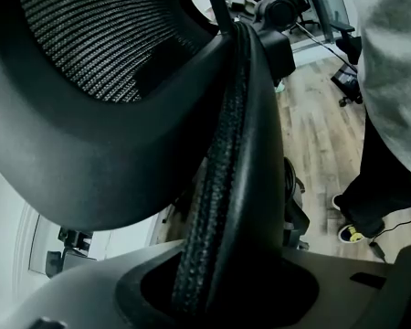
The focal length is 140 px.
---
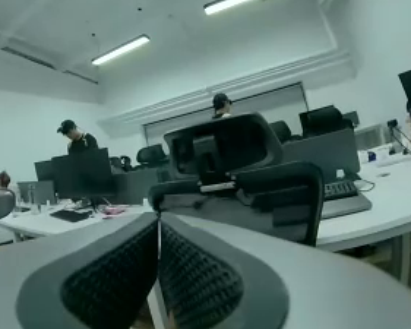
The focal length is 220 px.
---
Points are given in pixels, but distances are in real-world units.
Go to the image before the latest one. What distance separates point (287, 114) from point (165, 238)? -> around 6.5 ft
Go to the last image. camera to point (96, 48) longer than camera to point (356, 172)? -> yes
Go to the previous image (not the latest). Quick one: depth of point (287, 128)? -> around 3.9 ft
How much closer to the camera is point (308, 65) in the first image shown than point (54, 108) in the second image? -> 7.3 ft
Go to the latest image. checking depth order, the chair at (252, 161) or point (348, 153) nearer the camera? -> the chair at (252, 161)
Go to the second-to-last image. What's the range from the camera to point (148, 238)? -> around 1.7 ft
